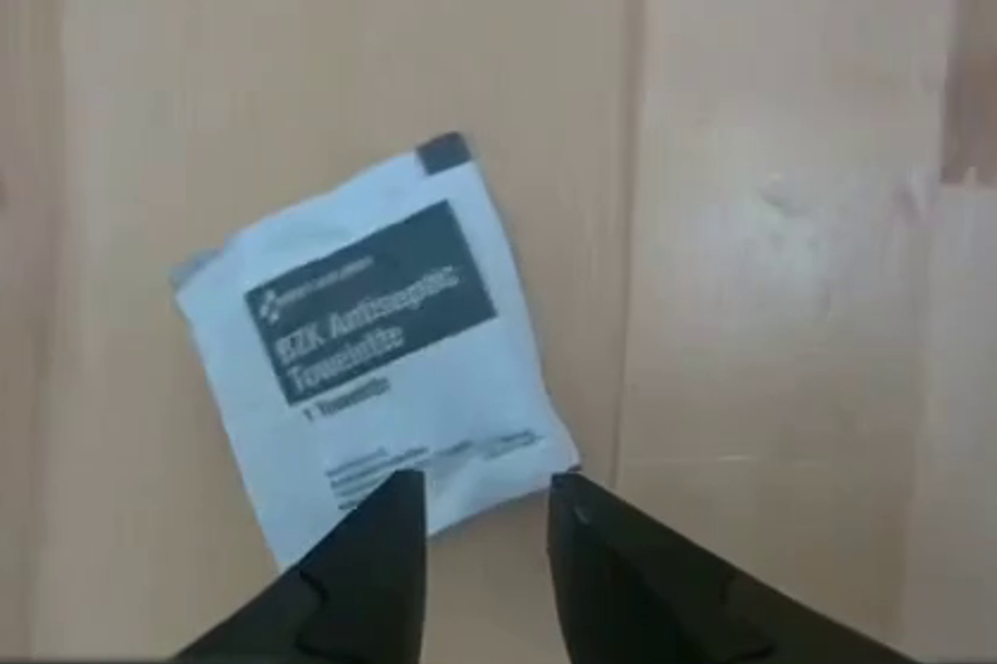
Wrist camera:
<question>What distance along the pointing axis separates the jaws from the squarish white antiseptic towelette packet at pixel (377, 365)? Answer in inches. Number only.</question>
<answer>0.7</answer>
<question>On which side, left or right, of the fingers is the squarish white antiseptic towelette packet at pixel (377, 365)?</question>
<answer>left</answer>
